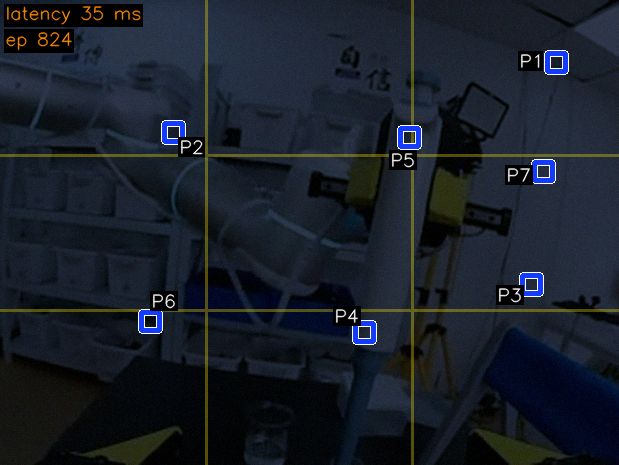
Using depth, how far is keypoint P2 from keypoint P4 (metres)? 2.11 metres
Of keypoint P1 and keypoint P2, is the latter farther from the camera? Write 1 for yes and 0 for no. 0
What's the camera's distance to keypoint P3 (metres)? 2.55 metres
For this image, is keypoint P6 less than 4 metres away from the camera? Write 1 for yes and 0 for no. 1
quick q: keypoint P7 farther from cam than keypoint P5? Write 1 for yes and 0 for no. 1
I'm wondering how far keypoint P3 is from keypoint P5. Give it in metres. 2.86 metres
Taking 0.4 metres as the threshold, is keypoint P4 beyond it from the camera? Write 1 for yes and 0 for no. 0
